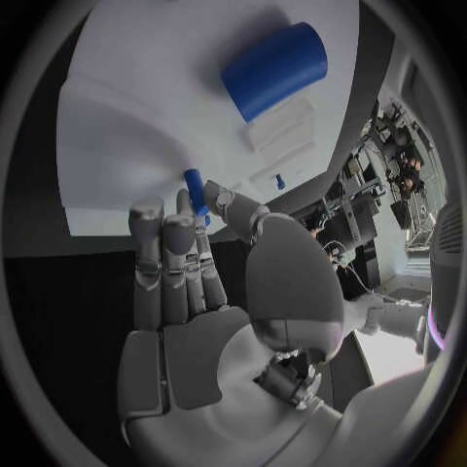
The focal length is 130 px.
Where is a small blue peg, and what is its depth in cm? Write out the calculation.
Location: (196, 186)
Opposite edges: (191, 170), (201, 216)
Span in the image = sqrt((201 - 191)**2 + (216 - 170)**2) = 47 px
Real span ~ 4.6 cm
Depth = focal length * real span / span in the image = 130 * 4.6 / 47 = 12.7 cm
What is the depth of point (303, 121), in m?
0.12
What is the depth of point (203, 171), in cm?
16.2
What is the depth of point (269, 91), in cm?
6.3
